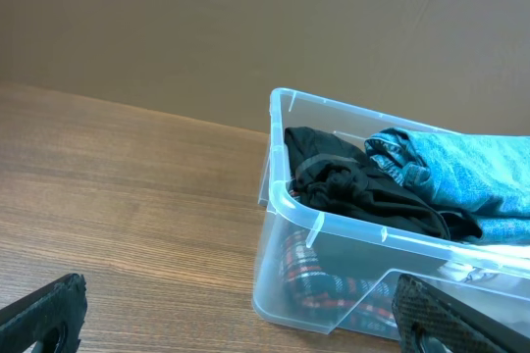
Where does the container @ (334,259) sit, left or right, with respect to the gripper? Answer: Right
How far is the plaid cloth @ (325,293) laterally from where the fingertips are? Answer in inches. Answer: Right 2.5in
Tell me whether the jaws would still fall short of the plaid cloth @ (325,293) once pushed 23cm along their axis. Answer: No
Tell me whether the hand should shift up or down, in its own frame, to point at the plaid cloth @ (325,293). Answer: Down
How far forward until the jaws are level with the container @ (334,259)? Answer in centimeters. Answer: 10.3cm
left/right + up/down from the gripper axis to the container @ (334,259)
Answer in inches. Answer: Right 2.5in, down 3.0in
